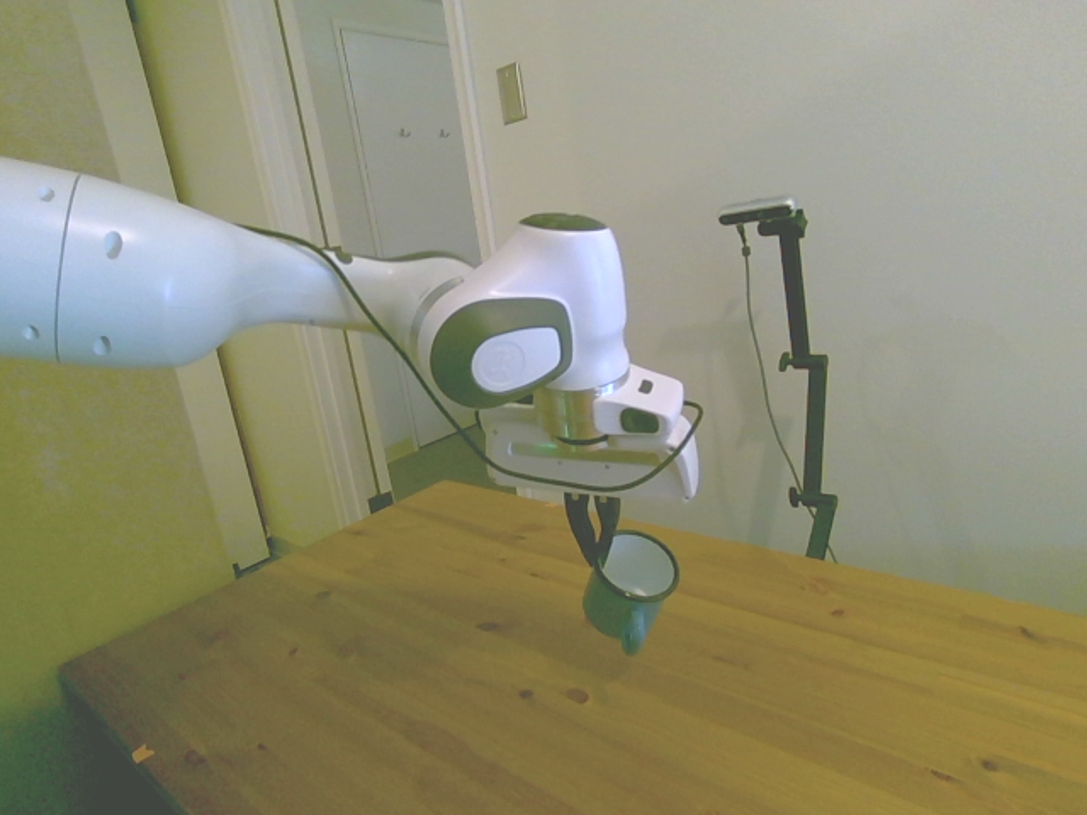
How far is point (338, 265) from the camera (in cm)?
52.9
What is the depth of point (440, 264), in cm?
55.3
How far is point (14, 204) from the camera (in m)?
0.341
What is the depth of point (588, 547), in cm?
66.9
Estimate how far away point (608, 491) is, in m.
0.618
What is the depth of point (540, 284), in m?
0.494
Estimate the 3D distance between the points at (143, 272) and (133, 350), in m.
0.047
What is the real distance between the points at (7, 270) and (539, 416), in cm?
37.2
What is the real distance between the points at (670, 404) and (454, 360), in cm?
18.7
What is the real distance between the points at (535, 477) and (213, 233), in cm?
34.6
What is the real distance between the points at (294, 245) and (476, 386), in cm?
17.8
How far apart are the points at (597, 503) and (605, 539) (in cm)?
4.3
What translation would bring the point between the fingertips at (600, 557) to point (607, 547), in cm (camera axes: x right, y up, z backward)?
0.5, 1.5, 2.4
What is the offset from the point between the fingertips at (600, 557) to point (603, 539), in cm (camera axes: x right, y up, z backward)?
0.1, 2.4, 2.8
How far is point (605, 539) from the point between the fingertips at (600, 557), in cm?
3.8
